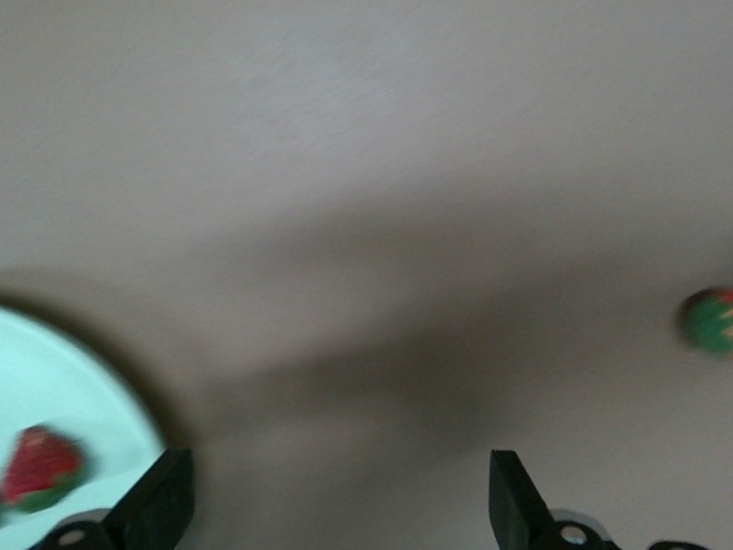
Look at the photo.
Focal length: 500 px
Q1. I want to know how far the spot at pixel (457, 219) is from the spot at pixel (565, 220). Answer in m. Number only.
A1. 0.050

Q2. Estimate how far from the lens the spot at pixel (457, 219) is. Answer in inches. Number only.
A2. 9.0

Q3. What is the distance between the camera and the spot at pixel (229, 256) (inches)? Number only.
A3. 9.2

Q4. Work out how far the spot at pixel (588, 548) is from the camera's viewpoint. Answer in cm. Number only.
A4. 9.9

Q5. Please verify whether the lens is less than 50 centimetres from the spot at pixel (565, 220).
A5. Yes

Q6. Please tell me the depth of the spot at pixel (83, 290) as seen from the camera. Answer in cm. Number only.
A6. 23.7

